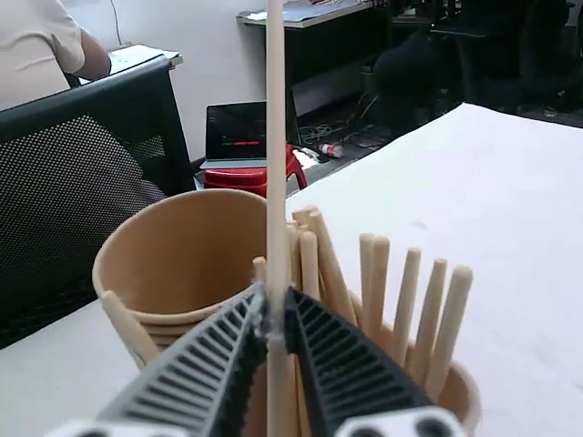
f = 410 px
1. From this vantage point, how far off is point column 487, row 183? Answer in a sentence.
In camera coordinates, point column 487, row 183 has a depth of 19.9 inches.
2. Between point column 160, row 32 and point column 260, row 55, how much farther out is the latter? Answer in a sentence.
The front-to-back separation from point column 160, row 32 back to point column 260, row 55 is 12.9 inches.
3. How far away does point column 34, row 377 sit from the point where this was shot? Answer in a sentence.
The estimated depth of point column 34, row 377 from the camera is 15.3 inches.
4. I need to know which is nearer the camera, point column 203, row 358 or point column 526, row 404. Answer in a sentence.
Of point column 203, row 358 and point column 526, row 404, the one in front from the camera's view is point column 203, row 358.
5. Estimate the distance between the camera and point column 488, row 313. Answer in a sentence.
The scene depth at point column 488, row 313 is 13.9 inches.
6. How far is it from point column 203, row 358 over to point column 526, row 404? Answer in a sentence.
From point column 203, row 358 to point column 526, row 404 it is 11.1 inches.
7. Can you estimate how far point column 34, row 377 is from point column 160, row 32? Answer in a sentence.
Between point column 160, row 32 and point column 34, row 377, the distance is 84.2 inches.
